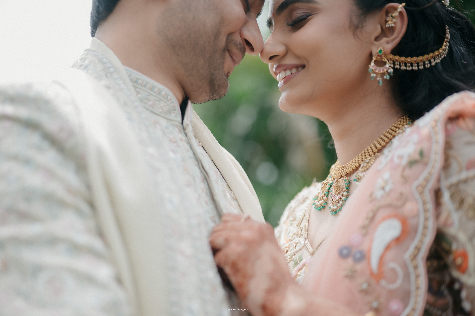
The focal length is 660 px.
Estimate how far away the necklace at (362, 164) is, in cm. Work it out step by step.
Edge pixels: (406, 115), (329, 209)
Real size ≈ 15.0 cm
Size in the image = √((406 - 329)² + (209 - 115)²) = 122 px
Depth = focal length × real size / size in the image = 660 × 15.0 / 122 = 81.1 cm
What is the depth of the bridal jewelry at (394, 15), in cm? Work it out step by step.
Edge pixels: (402, 3), (390, 26)
Real size ≈ 3.1 cm
Size in the image = √((402 - 390)² + (26 - 3)²) = 26 px
Depth = focal length × real size / size in the image = 660 × 3.1 / 26 = 78.7 cm
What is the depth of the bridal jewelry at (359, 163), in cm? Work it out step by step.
Edge pixels: (406, 115), (329, 209)
Real size ≈ 15.0 cm
Size in the image = √((406 - 329)² + (209 - 115)²) = 122 px
Depth = focal length × real size / size in the image = 660 × 15.0 / 122 = 81.1 cm
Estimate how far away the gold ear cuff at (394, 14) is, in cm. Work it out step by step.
Edge pixels: (402, 3), (390, 26)
Real size ≈ 3.1 cm
Size in the image = √((402 - 390)² + (26 - 3)²) = 26 px
Depth = focal length × real size / size in the image = 660 × 3.1 / 26 = 78.7 cm
